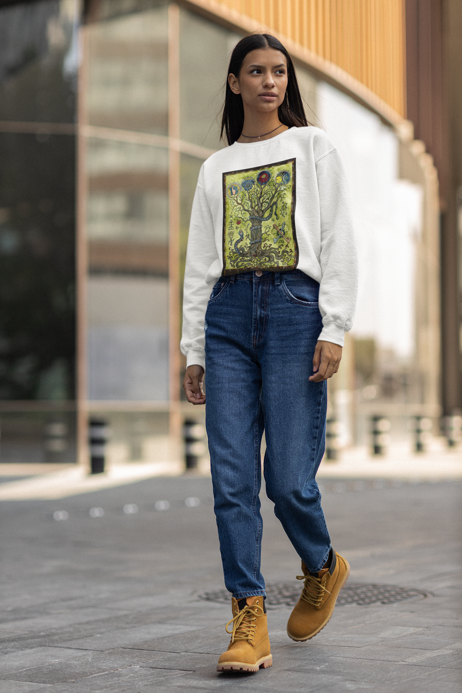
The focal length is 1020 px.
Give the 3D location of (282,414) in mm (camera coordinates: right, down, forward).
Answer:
(169, 225, 3344)

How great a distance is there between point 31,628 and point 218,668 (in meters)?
1.18

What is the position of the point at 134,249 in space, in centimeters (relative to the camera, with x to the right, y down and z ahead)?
(-155, -156, 1634)

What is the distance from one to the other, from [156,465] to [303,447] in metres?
12.9

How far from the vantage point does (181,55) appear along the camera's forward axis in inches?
664

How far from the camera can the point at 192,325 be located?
3.62 metres

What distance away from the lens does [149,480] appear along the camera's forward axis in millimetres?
13250

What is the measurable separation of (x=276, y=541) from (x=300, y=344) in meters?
3.87

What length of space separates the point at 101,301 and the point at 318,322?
12.9m

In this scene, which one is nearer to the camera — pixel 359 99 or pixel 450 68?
pixel 359 99

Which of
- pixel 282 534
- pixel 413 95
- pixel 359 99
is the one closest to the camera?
pixel 282 534

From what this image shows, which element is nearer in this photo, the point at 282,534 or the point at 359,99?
the point at 282,534

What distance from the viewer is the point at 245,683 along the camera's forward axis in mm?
3031

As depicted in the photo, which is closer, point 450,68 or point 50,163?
point 50,163

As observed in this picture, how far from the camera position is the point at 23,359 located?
51.1ft

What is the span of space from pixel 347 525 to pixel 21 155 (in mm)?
9733

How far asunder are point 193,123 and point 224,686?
1480 cm

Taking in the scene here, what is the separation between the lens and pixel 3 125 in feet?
51.3

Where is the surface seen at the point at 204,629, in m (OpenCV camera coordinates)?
(-0.10, 1.08, 3.90)

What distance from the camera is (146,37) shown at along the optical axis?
54.5 feet

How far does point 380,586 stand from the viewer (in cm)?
498

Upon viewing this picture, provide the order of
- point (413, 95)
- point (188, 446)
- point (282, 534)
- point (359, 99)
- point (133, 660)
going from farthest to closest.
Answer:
point (413, 95)
point (359, 99)
point (188, 446)
point (282, 534)
point (133, 660)

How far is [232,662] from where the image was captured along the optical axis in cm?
310
